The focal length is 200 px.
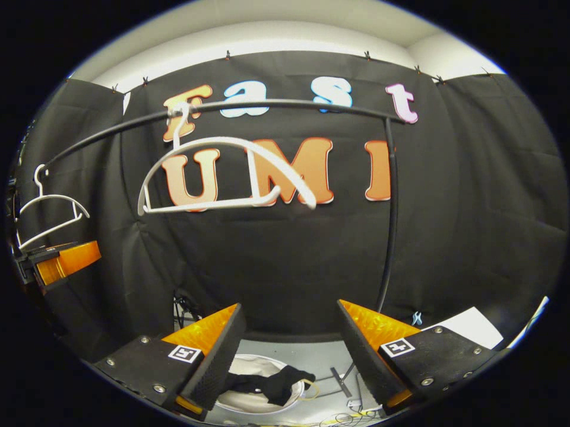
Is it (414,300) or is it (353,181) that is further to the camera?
(414,300)

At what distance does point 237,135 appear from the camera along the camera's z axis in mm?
756

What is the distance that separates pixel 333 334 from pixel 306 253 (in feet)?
2.74

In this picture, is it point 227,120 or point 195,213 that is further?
point 195,213

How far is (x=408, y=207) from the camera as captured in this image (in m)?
0.81

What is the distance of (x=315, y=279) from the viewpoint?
93.8cm

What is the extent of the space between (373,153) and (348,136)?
146 mm

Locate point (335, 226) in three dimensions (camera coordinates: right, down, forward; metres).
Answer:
(0.235, 0.066, 0.847)

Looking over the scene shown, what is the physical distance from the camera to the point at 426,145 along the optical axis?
71.7 centimetres

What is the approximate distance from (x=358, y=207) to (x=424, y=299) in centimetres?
107.1

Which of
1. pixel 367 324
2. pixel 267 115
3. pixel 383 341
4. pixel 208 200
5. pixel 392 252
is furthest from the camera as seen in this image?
pixel 208 200

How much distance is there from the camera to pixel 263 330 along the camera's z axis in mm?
1086

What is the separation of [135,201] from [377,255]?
4.504ft

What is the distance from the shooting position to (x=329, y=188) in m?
0.79

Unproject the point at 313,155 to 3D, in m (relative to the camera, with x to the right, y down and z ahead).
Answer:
(0.119, -0.280, 0.755)

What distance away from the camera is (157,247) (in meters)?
0.92

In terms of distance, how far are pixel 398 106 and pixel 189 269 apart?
1.57 meters

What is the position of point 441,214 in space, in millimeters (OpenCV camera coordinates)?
(906, 2, 811)

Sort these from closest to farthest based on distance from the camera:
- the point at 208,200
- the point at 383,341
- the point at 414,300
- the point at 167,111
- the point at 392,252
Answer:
1. the point at 383,341
2. the point at 167,111
3. the point at 392,252
4. the point at 208,200
5. the point at 414,300

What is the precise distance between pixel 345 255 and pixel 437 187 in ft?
2.23

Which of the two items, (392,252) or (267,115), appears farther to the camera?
(267,115)

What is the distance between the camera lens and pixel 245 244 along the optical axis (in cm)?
90.0

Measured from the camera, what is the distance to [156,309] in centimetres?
80.7
